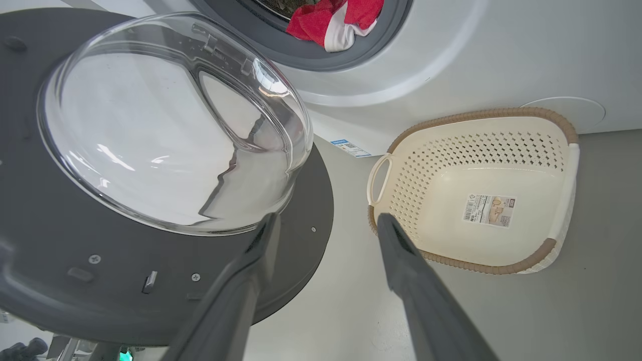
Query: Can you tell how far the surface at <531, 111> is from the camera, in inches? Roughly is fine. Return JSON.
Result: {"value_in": 12}
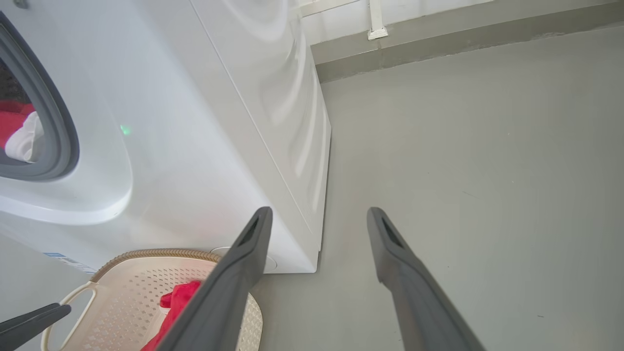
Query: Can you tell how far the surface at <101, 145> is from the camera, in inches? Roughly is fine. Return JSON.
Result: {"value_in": 10}
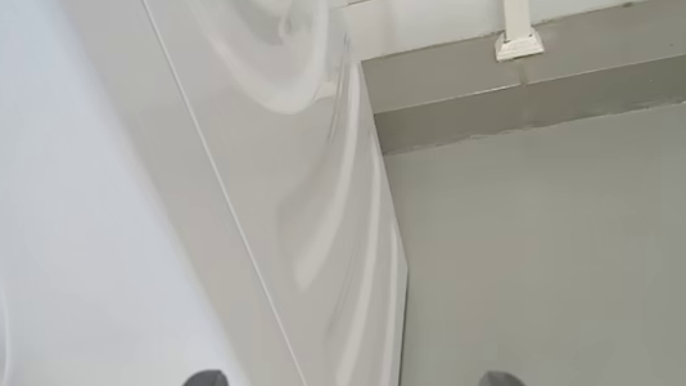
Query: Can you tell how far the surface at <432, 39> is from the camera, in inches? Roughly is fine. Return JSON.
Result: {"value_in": 50}
